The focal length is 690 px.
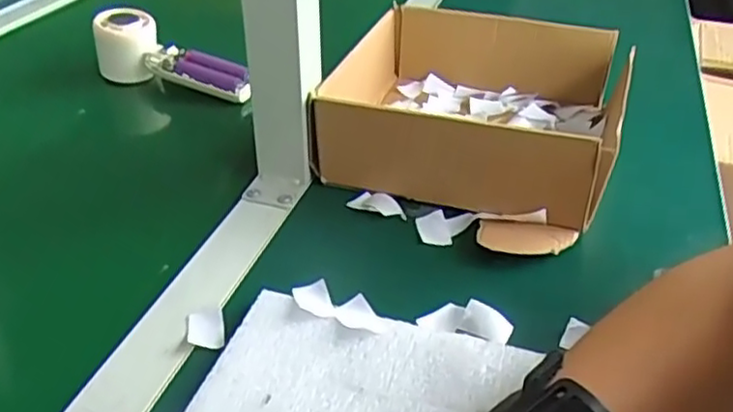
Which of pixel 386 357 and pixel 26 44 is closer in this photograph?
pixel 386 357

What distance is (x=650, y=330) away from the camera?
0.31 meters

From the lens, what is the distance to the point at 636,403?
0.29 m

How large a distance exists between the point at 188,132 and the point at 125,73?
81mm

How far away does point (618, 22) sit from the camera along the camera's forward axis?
3.891 feet

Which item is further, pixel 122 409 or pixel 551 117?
pixel 551 117

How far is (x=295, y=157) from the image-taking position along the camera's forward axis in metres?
0.51

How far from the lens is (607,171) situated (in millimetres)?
444

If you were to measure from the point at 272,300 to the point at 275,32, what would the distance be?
7.00 inches

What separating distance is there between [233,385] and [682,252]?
309 millimetres

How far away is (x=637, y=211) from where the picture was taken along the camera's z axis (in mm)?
459

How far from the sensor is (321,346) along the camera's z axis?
377 mm

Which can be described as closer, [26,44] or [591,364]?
[591,364]

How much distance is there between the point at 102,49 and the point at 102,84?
1.46 inches

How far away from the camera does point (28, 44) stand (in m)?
0.67

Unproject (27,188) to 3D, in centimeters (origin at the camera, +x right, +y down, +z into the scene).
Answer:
(-36.3, -1.9, 73.7)

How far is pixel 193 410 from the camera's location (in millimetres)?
338

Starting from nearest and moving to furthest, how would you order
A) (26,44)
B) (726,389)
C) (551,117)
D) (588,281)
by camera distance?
1. (726,389)
2. (588,281)
3. (551,117)
4. (26,44)

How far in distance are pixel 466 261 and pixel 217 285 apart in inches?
6.33

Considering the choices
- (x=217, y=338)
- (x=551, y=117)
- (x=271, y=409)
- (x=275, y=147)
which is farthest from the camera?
(x=551, y=117)

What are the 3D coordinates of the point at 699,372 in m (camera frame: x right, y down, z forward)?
(0.141, 0.071, 0.292)

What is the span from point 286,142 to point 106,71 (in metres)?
0.27

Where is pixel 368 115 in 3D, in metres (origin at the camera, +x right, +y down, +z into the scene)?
(0.002, -0.062, 0.470)
